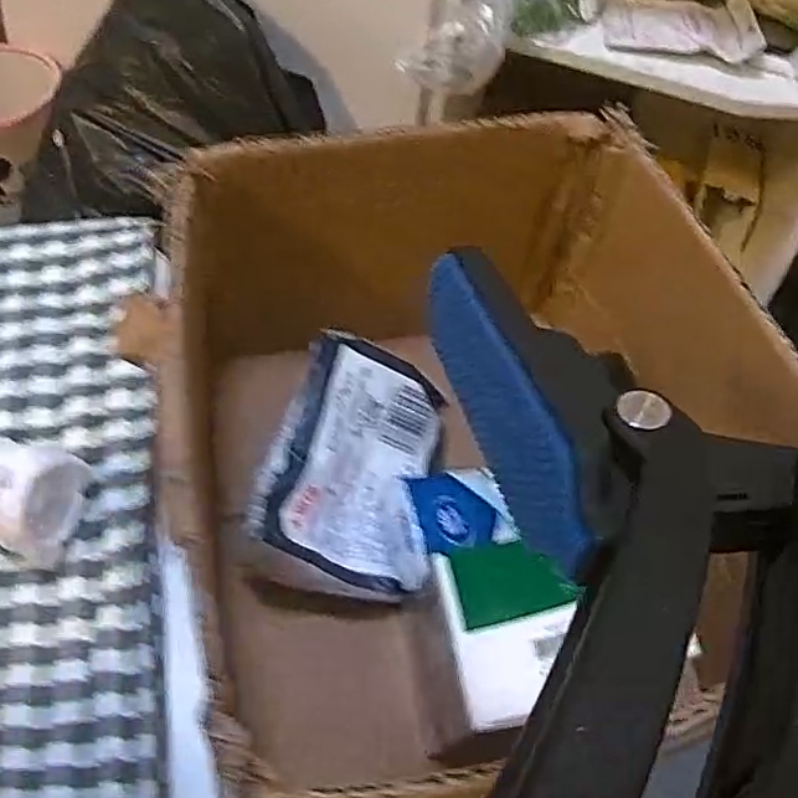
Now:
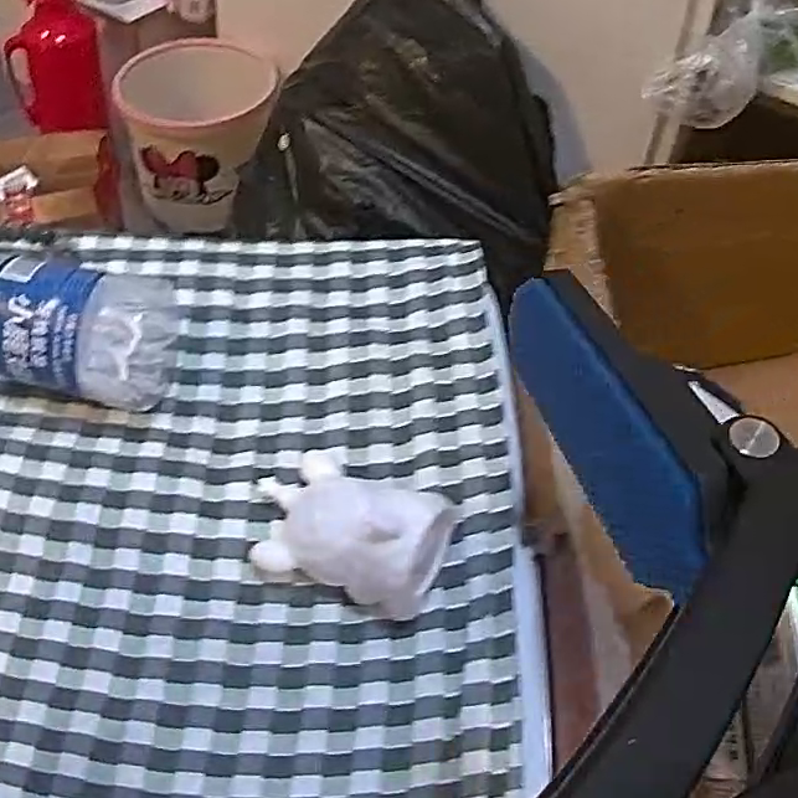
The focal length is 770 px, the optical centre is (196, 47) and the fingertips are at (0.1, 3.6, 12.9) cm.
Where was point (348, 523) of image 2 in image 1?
out of view
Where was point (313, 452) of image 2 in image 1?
out of view
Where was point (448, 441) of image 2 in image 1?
[98, 405]
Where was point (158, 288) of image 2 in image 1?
out of view
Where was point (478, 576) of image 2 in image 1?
[113, 529]
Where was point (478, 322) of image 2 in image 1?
[140, 295]
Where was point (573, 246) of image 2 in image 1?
[172, 217]
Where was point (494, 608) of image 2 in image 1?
[126, 560]
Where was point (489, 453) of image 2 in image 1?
[132, 415]
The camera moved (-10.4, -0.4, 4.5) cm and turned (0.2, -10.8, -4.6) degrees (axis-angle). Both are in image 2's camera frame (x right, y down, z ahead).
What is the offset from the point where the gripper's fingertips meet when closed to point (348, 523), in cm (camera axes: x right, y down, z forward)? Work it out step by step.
Same point in image 1: out of view, so can't triangulate
Depth by eye ≈ 23.0 cm
Right of the camera ≈ 5.4 cm
Down from the camera ≈ 16.8 cm
Offset = (right, down, depth) - fingertips = (5.4, 16.8, 23.0) - (0.1, 3.6, 12.9) = (5.3, 13.2, 10.1) cm
Between the fingers? no
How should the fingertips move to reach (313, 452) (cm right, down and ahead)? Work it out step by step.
Same point in image 1: out of view, so can't triangulate
Depth by eye ≈ 27.5 cm
Right of the camera ≈ 4.7 cm
Down from the camera ≈ 16.2 cm
Offset = (right, down, depth) - fingertips = (4.7, 16.2, 27.5) - (0.1, 3.6, 12.9) = (4.6, 12.6, 14.6) cm
Between the fingers? no
